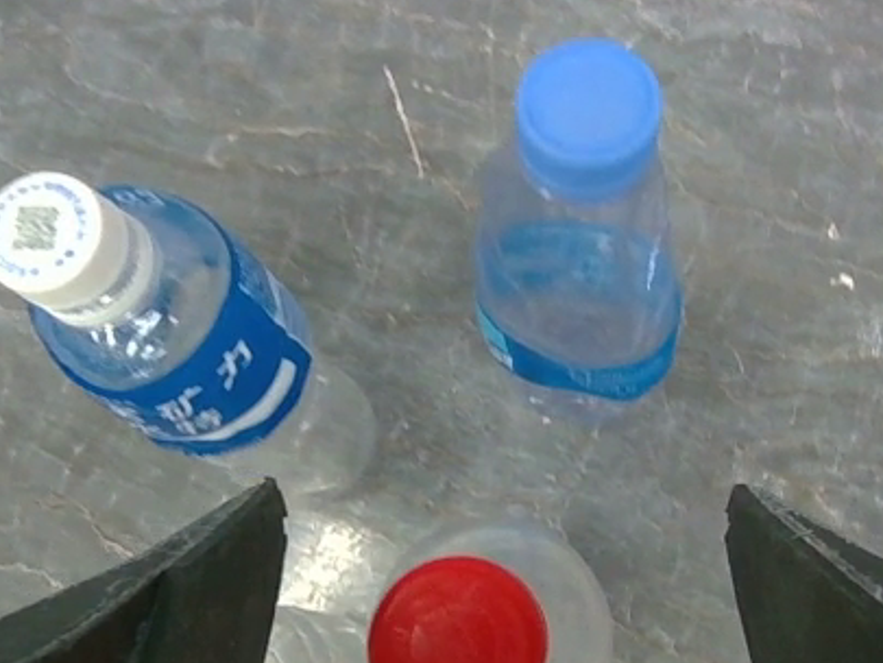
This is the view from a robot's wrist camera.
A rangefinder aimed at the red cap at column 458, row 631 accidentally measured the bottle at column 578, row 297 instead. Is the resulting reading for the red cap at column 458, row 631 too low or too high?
too high
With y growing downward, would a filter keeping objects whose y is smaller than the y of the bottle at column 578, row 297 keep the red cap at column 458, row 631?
no
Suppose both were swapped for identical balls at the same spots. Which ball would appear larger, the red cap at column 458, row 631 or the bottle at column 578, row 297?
the red cap
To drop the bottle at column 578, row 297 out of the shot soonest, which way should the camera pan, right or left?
left
